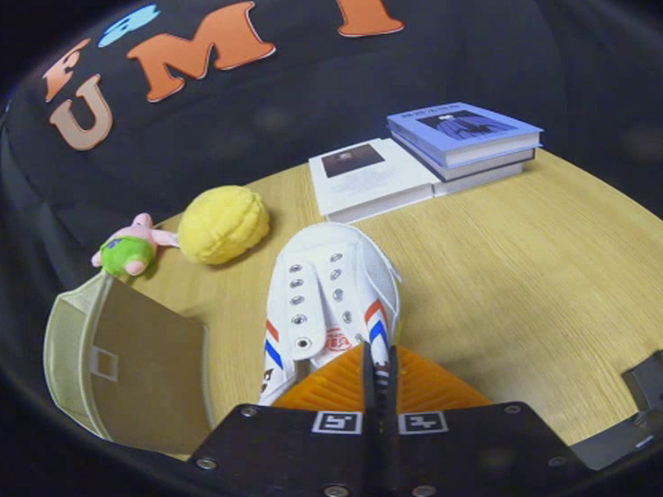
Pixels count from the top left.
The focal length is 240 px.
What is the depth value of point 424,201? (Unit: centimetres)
The camera sees point 424,201 at a depth of 28.3 cm.
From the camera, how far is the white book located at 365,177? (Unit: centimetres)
The white book located at 365,177 is at a depth of 32.9 cm.
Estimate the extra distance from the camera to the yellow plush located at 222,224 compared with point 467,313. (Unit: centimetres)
Taking point 467,313 as the reference, the yellow plush located at 222,224 is farther away by 11.9 cm.
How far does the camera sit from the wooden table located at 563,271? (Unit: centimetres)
The depth at the wooden table located at 563,271 is 15.5 cm.
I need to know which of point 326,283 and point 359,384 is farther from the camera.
Of the pair point 326,283 and point 359,384, the one farther out is point 326,283.
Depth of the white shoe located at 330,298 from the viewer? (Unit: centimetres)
Judging by eye, the white shoe located at 330,298 is 13.5 cm from the camera.
